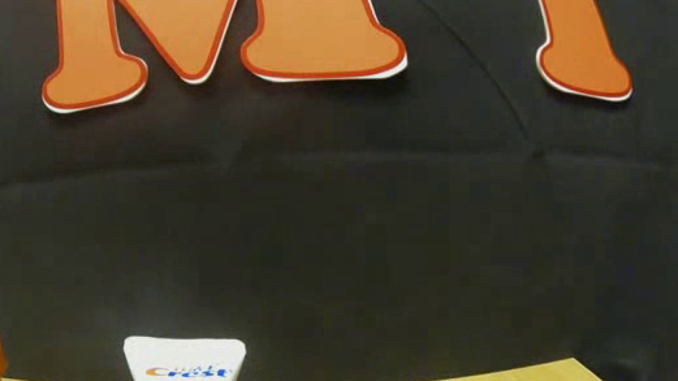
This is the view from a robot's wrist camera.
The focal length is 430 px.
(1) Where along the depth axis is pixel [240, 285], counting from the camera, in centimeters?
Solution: 38.8 centimeters
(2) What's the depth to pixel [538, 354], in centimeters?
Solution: 43.6 centimeters
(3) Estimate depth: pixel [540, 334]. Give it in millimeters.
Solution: 428 millimeters
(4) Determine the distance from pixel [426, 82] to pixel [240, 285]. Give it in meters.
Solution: 0.282 meters
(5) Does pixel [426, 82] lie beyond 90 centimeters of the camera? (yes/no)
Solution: no
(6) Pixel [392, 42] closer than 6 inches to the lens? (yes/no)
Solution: no
